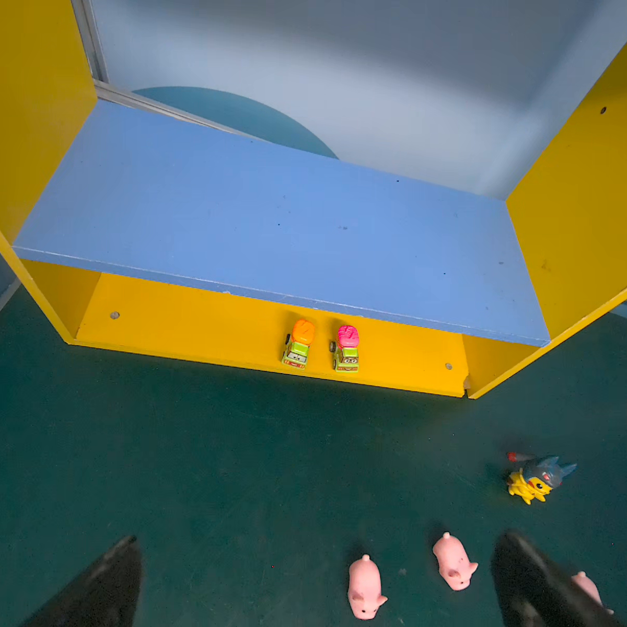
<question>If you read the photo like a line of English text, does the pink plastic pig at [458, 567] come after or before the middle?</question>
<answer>after</answer>
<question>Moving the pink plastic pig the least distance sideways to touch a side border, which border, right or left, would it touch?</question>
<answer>right</answer>
